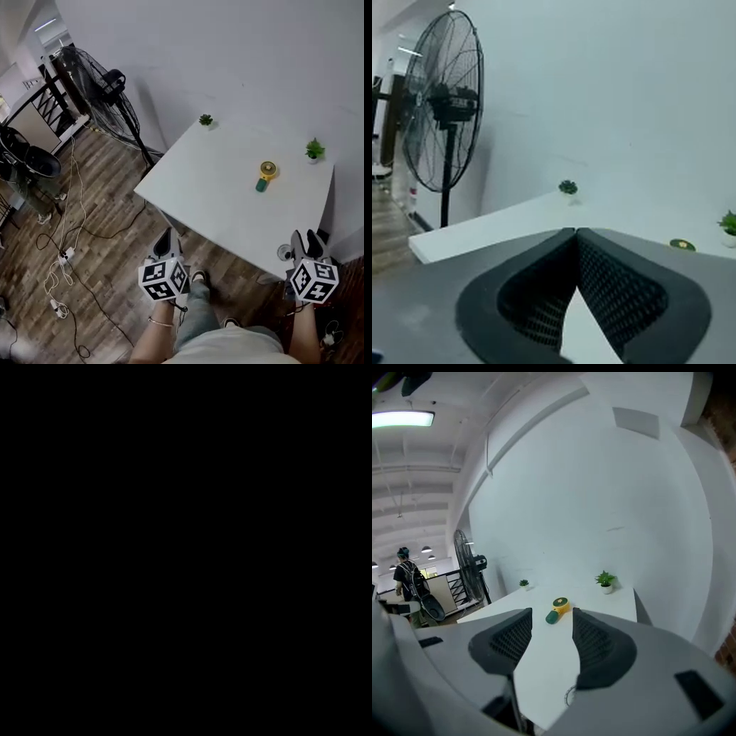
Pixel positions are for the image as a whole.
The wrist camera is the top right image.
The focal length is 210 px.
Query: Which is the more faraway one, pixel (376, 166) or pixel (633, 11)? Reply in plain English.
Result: Out of pixel (376, 166) and pixel (633, 11), the one further from the camera is pixel (376, 166).
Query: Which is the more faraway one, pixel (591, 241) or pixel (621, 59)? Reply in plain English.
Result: Out of pixel (591, 241) and pixel (621, 59), the one further from the camera is pixel (621, 59).
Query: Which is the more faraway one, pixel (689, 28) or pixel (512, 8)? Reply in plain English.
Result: Out of pixel (689, 28) and pixel (512, 8), the one further from the camera is pixel (512, 8).
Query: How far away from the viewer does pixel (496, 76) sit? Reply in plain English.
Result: The distance from the camera to pixel (496, 76) is 98.5cm.
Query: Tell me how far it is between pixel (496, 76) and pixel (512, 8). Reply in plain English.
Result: A string stretched from pixel (496, 76) to pixel (512, 8) would measure 40.8cm.
